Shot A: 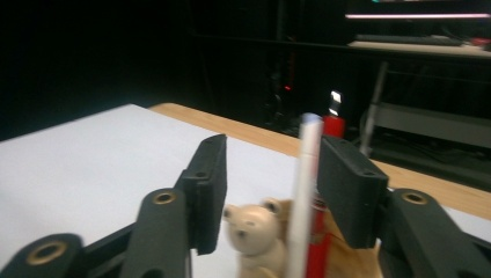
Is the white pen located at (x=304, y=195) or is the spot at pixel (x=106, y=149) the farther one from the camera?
The spot at pixel (x=106, y=149).
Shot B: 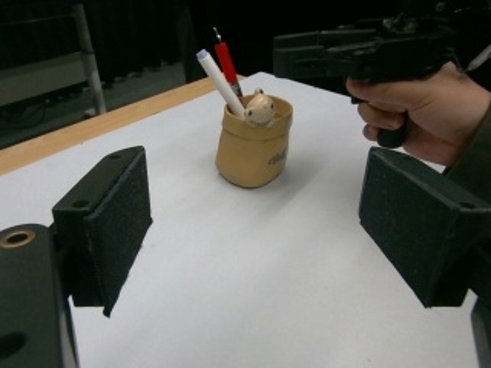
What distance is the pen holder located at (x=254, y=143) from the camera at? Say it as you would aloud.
Thirty-four centimetres.
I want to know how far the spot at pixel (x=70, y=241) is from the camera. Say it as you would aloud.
Seven centimetres.
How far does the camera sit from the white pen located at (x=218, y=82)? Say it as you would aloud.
Thirty-four centimetres.
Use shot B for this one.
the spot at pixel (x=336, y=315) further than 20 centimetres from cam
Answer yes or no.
Yes.
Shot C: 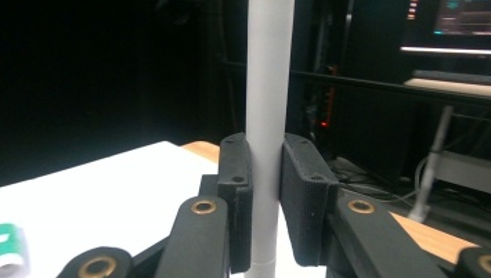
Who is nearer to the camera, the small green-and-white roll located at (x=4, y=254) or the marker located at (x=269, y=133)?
The marker.
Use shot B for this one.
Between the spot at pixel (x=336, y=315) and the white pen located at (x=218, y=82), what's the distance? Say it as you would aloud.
Twenty-four centimetres.
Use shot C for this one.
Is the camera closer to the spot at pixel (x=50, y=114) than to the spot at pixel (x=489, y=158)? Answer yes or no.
Yes.
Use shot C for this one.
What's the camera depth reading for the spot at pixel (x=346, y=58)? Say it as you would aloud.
Two hundred three centimetres.
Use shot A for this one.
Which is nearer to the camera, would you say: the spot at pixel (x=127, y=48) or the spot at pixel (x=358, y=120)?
The spot at pixel (x=127, y=48).
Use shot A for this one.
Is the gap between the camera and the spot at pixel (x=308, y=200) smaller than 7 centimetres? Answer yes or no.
No.
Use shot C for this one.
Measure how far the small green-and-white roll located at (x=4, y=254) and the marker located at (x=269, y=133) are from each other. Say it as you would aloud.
Thirty-two centimetres.
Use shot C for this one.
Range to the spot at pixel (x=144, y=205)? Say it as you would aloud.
Forty-one centimetres.
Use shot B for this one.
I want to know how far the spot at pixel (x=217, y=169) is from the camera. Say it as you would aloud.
Forty centimetres.
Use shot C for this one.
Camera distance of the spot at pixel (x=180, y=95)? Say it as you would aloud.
One hundred forty-three centimetres.
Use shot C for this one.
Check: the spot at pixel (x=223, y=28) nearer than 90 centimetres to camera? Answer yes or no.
No.
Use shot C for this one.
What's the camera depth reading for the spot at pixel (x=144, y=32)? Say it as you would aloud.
One hundred twenty-two centimetres.
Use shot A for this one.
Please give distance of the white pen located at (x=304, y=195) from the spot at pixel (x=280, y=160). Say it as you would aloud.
Twenty-one centimetres.
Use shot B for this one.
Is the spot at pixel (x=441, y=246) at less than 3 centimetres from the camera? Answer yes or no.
No.
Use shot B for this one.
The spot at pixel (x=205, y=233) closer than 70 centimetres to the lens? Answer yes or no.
Yes.
